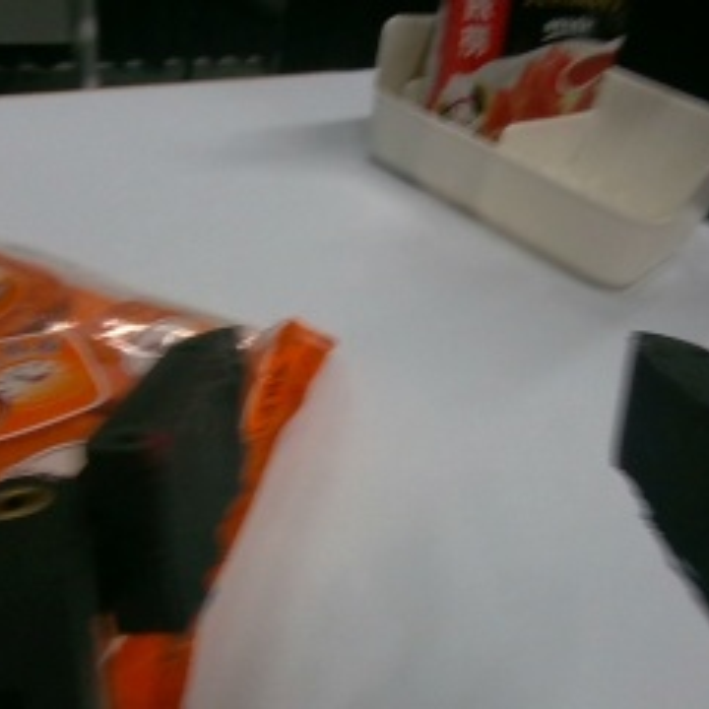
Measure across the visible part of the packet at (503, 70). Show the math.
Physical size: about 12.2 cm
Edge pixels: (426, 70), (604, 70)
Size in pixels = 604 - 426 = 178 px
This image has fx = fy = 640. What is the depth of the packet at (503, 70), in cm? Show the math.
Distance = focal length * physical size / size in pixels = 640 * 12.2 / 178 = 43.9 cm
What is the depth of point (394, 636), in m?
0.188
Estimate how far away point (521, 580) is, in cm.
21.3
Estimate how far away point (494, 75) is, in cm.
40.6
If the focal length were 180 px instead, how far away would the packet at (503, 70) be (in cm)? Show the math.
Distance = focal length * physical size / size in pixels = 180 * 12.2 / 178 = 12.3 cm
